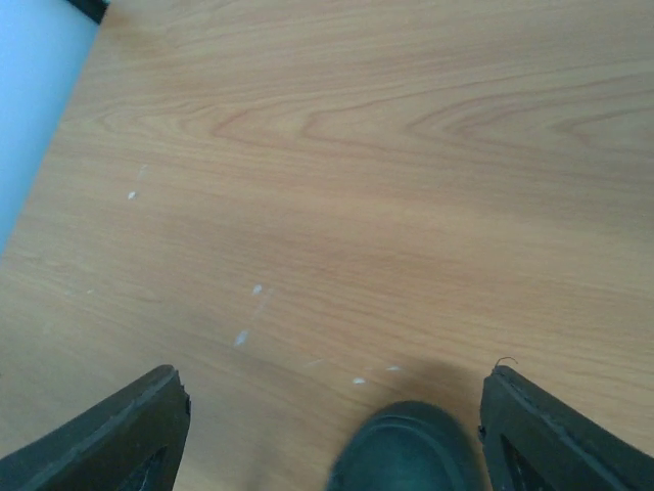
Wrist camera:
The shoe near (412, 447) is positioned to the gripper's right.
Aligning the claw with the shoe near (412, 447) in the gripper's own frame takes 3.9 centimeters right and 9.9 centimeters down.
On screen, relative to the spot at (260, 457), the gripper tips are higher.
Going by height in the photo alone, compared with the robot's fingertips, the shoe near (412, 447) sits lower.
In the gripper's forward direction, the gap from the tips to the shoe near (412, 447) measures 6.0 centimeters.
